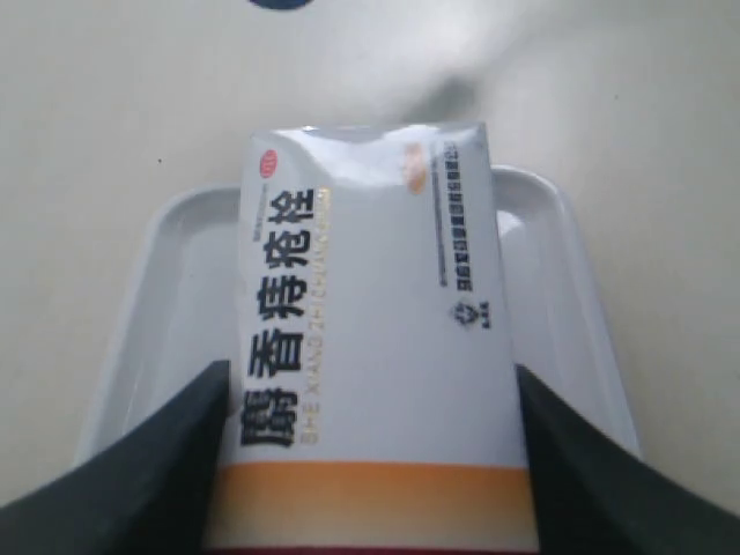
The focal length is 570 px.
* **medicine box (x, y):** column 370, row 357
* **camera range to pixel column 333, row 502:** 8.6 cm.
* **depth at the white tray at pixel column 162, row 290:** 25.7 cm.
